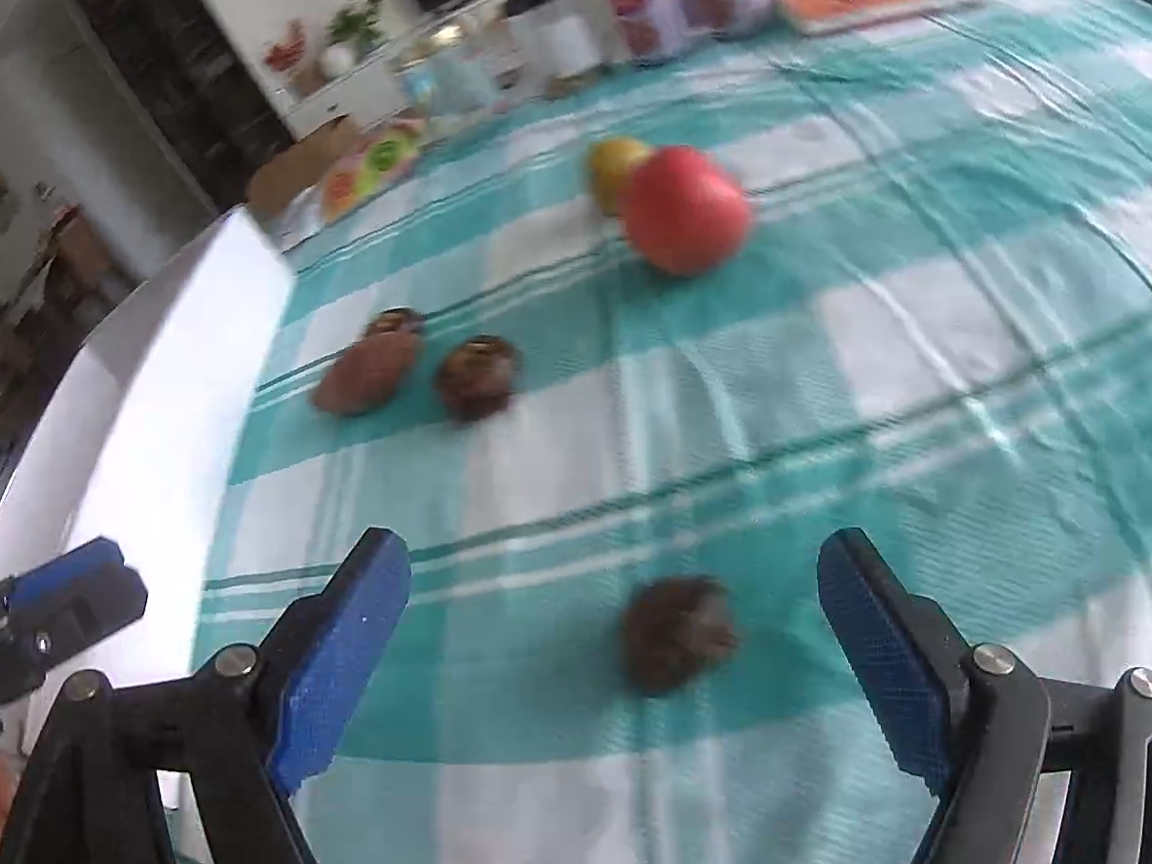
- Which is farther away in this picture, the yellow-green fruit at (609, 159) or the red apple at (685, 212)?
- the yellow-green fruit
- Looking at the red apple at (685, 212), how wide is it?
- about 6.2 centimeters
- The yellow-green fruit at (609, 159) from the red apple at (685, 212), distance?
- about 10.2 centimeters
